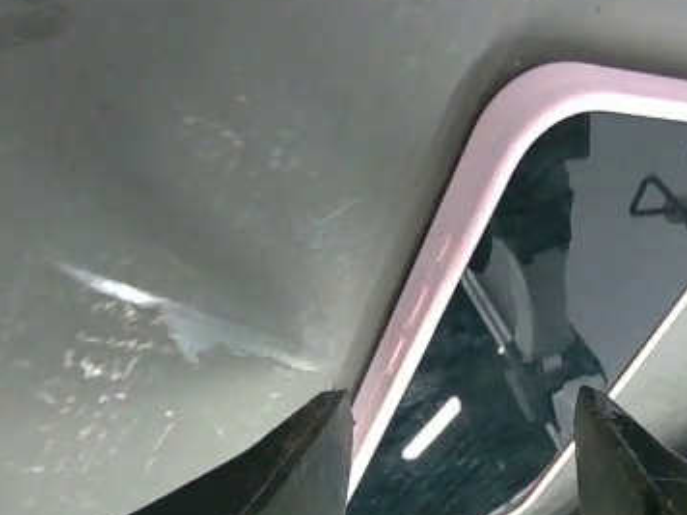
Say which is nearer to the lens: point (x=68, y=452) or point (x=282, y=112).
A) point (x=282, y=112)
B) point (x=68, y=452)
A
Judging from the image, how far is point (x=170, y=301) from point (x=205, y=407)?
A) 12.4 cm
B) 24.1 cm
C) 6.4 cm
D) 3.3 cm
D
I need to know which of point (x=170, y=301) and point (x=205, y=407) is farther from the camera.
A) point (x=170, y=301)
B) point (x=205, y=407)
B
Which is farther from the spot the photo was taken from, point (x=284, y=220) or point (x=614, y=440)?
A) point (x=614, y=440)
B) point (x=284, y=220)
B
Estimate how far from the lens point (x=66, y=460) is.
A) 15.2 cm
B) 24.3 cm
A
